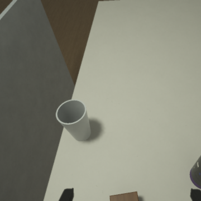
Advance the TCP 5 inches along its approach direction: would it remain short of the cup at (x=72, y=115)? Yes.
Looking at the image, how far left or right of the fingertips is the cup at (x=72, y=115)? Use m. 0.131 left
